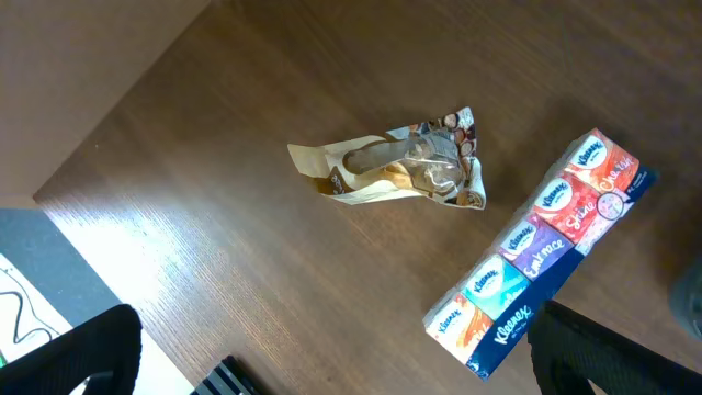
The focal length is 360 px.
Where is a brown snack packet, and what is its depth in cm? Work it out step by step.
Position in the image: (418, 160)
Edges: (318, 191), (476, 157)
Size in the image = sqrt((476 - 318)^2 + (191 - 157)^2) = 162 px
True size: about 17.4 cm
Depth = focal length * true size / size in the image = 360 * 17.4 / 162 = 38.7 cm
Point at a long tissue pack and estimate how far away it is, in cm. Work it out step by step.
Position in the image: (598, 180)
Edges: (451, 353), (623, 149)
Size in the image = sqrt((623 - 451)^2 + (353 - 149)^2) = 267 px
True size: about 26.3 cm
Depth = focal length * true size / size in the image = 360 * 26.3 / 267 = 35.5 cm
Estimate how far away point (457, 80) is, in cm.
43.6
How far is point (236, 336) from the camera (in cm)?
43.5
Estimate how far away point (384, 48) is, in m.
0.453
